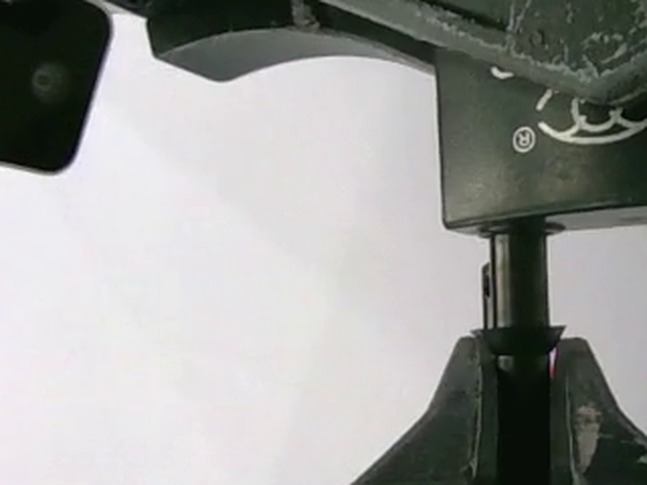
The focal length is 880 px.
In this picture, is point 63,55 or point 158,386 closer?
point 63,55

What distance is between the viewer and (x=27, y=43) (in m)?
0.208

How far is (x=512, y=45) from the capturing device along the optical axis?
0.103 m

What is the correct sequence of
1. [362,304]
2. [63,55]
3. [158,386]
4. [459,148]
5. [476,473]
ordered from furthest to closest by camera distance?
[158,386], [362,304], [63,55], [459,148], [476,473]

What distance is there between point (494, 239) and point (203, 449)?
0.705 metres

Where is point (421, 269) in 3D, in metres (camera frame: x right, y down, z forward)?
(0.086, 0.024, 0.759)

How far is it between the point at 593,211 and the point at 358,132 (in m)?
0.708

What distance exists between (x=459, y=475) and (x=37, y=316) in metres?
0.842

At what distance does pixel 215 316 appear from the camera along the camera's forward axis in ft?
2.685

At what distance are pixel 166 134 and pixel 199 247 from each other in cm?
11.7

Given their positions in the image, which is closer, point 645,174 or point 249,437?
point 645,174

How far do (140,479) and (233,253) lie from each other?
20.9 cm

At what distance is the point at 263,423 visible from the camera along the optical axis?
30.72 inches

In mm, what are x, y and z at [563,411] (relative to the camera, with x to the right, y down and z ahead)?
(29, 21, 104)

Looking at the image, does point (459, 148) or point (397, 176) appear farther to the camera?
point (397, 176)

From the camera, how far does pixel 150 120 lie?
2.905ft

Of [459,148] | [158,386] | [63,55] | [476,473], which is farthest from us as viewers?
[158,386]

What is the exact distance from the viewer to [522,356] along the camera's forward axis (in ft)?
0.400

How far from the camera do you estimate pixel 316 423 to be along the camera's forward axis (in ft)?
2.503

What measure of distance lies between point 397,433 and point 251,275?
194mm

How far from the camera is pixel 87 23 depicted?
8.46 inches

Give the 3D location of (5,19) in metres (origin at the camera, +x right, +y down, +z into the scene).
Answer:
(-0.064, -0.047, 0.203)

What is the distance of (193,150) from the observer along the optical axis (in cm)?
86.2
